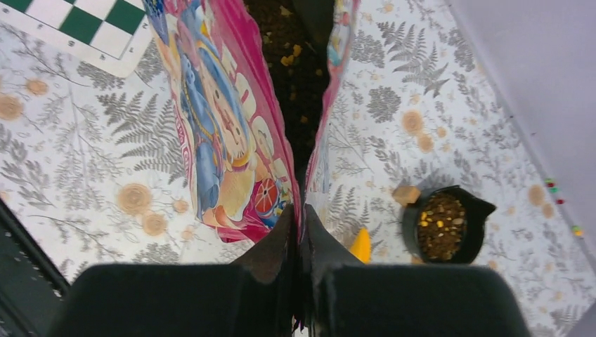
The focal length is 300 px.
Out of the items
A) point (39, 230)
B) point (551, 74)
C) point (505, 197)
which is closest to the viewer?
point (39, 230)

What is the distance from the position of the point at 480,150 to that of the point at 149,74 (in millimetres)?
542

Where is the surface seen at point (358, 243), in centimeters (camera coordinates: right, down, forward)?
(8.4, 10.4, 43.9)

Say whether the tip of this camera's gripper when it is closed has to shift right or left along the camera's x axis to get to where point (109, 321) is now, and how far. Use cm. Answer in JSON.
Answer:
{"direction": "left", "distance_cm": 1.8}

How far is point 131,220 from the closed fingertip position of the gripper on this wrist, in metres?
0.32

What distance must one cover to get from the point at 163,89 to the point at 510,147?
0.59 meters

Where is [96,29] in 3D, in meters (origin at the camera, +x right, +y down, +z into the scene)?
(-0.259, -0.181, 0.381)

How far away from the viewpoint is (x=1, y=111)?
1.157 feet

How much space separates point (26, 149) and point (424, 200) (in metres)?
0.52

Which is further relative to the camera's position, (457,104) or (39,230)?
(457,104)

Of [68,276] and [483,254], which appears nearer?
[68,276]

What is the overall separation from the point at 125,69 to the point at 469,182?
0.56 meters

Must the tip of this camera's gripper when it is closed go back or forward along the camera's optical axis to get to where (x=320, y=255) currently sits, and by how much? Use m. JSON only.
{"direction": "back", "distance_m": 0.067}

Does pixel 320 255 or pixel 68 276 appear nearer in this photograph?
pixel 320 255

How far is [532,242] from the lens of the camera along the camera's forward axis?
1.825ft

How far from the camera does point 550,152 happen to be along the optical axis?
55.9 centimetres

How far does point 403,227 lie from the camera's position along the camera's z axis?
1.517 feet

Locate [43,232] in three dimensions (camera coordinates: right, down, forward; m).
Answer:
(-0.307, 0.072, 0.358)

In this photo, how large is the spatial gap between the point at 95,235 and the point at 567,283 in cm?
80.2

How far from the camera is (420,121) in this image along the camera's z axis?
19.81 inches

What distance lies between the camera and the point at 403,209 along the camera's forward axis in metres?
0.49

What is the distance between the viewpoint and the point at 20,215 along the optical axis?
13.91 inches

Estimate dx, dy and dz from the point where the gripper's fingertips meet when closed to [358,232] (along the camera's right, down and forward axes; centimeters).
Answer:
(8.3, 6.8, 28.2)

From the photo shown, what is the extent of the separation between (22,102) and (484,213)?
634 millimetres

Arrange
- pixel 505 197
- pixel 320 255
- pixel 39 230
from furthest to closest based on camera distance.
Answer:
pixel 505 197 > pixel 39 230 > pixel 320 255

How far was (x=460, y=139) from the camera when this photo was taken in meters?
0.52

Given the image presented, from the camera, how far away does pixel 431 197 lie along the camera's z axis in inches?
17.35
